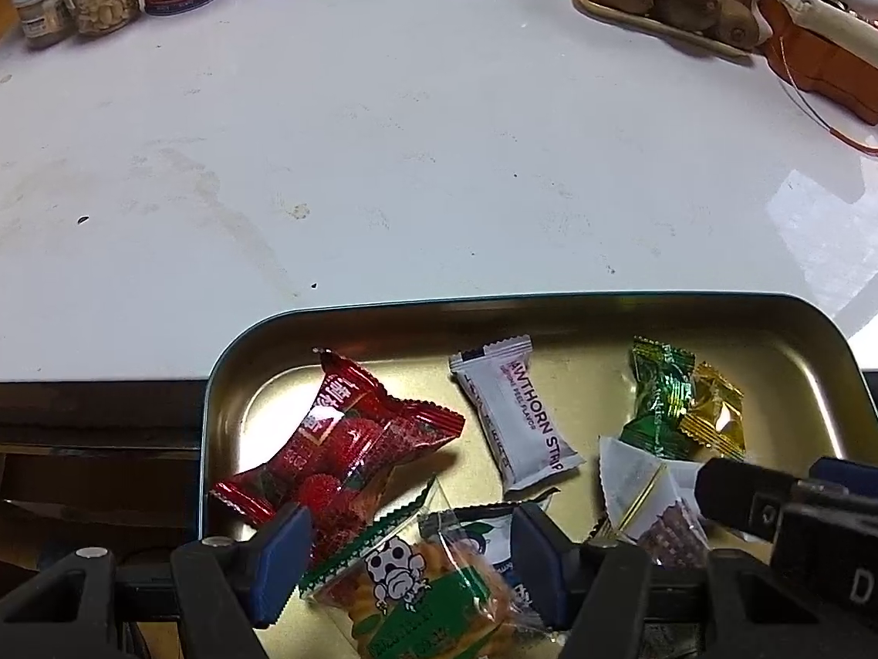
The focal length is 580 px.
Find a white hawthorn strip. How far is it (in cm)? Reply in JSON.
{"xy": [518, 410], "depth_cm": 23.2}
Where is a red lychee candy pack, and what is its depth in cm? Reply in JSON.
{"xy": [349, 449], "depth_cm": 19.6}
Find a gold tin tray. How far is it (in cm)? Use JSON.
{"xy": [819, 372], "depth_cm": 26.0}
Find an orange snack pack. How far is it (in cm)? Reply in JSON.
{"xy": [418, 596], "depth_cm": 17.4}
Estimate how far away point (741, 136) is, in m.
0.37
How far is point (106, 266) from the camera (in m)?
0.28
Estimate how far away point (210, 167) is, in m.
0.32
